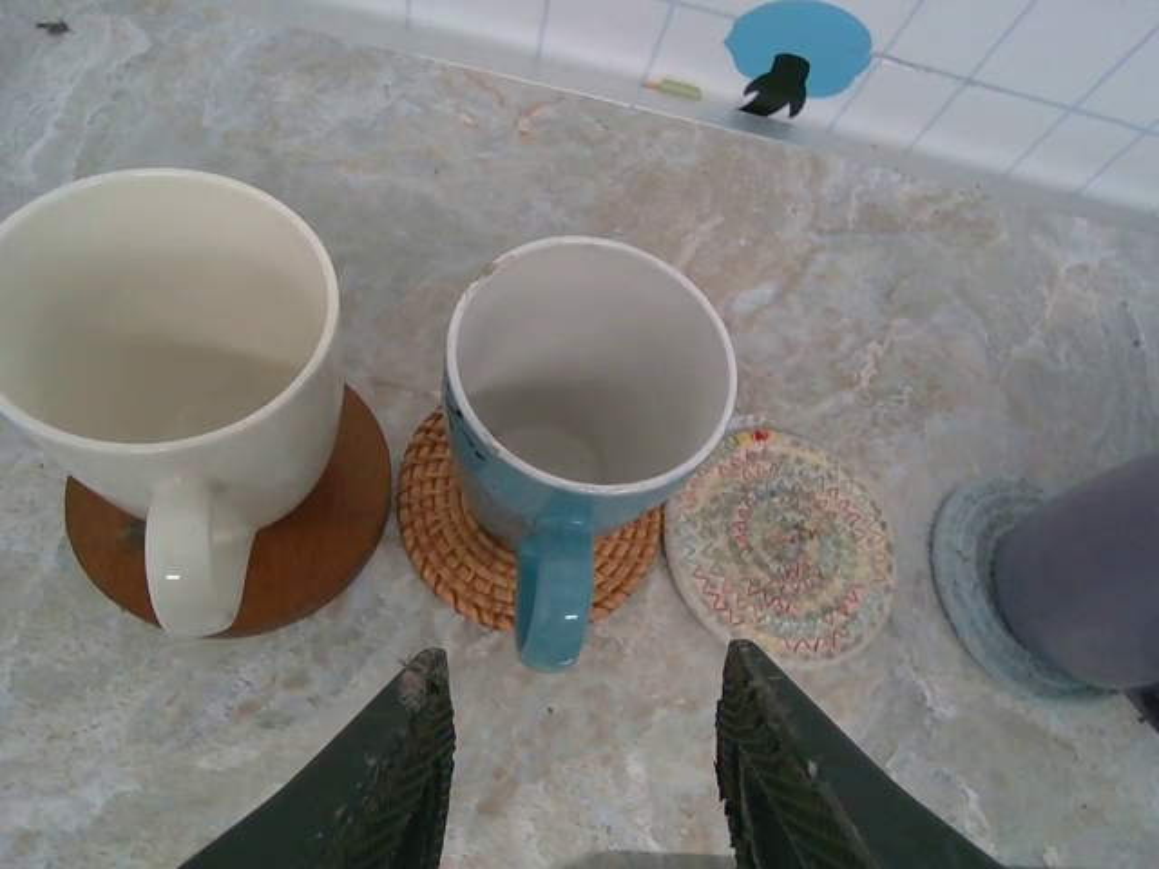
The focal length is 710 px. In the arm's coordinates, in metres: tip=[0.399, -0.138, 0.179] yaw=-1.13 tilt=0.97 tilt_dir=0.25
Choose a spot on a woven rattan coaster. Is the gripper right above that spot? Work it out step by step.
Woven rattan coaster: pixel (464, 565)
Going straight down, the gripper lands at: (457, 753)
Error right in the image ≈ -0.001 m
Error up in the image ≈ 0.065 m
Image right, in the arm's axes = (cos(yaw), sin(yaw)) = (cos(-1.13), sin(-1.13)) = (0.427, -0.904)
Image up, in the arm's axes = (-sin(yaw), cos(yaw)) = (0.904, 0.427)
Move = error right × image right + error up × image up = -0.001 × (0.427, -0.904) + 0.065 × (0.904, 0.427) = (0.058, 0.029) m
Goal = tip + move = (0.399, -0.138) + (0.058, 0.029) = (0.457, -0.109) m
Distance to move = √(0.058² + 0.029²) = 0.065 m
Lined up (within 0.02 m)? 0.065 ≥ 0.02, so no
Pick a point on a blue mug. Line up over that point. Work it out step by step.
Blue mug: pixel (589, 375)
Going straight down, the gripper lands at: (457, 753)
Error right in the image ≈ 0.034 m
Error up in the image ≈ 0.123 m
Image right, in the arm's axes = (cos(yaw), sin(yaw)) = (cos(-1.13), sin(-1.13)) = (0.427, -0.904)
Image up, in the arm's axes = (-sin(yaw), cos(yaw)) = (0.904, 0.427)
Move = error right × image right + error up × image up = 0.034 × (0.427, -0.904) + 0.123 × (0.904, 0.427) = (0.126, 0.022) m
Goal = tip + move = (0.399, -0.138) + (0.126, 0.022) = (0.525, -0.116) m
Distance to move = √(0.126² + 0.022²) = 0.128 m
Lined up already (within 0.02 m)? 0.128 ≥ 0.02, so no
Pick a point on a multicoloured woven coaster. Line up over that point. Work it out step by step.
Multicoloured woven coaster: pixel (779, 544)
Going straight down, the gripper lands at: (457, 753)
Error right in the image ≈ 0.131 m
Error up in the image ≈ 0.082 m
Image right, in the arm's axes = (cos(yaw), sin(yaw)) = (cos(-1.13), sin(-1.13)) = (0.427, -0.904)
Image up, in the arm's axes = (-sin(yaw), cos(yaw)) = (0.904, 0.427)
Move = error right × image right + error up × image up = 0.131 × (0.427, -0.904) + 0.082 × (0.904, 0.427) = (0.130, -0.083) m
Goal = tip + move = (0.399, -0.138) + (0.130, -0.083) = (0.529, -0.221) m
Distance to move = √(0.130² + (-0.083)²) = 0.154 m
Lined up already (within 0.02 m)? 0.154 ≥ 0.02, so no
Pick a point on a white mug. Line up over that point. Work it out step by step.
White mug: pixel (171, 297)
Going straight down, the gripper lands at: (457, 753)
Error right in the image ≈ -0.101 m
Error up in the image ≈ 0.119 m
Image right, in the arm's axes = (cos(yaw), sin(yaw)) = (cos(-1.13), sin(-1.13)) = (0.427, -0.904)
Image up, in the arm's axes = (-sin(yaw), cos(yaw)) = (0.904, 0.427)
Move = error right × image right + error up × image up = -0.101 × (0.427, -0.904) + 0.119 × (0.904, 0.427) = (0.064, 0.142) m
Goal = tip + move = (0.399, -0.138) + (0.064, 0.142) = (0.463, 0.004) m
Distance to move = √(0.064² + 0.142²) = 0.156 m
Lined up already (within 0.02 m)? 0.156 ≥ 0.02, so no
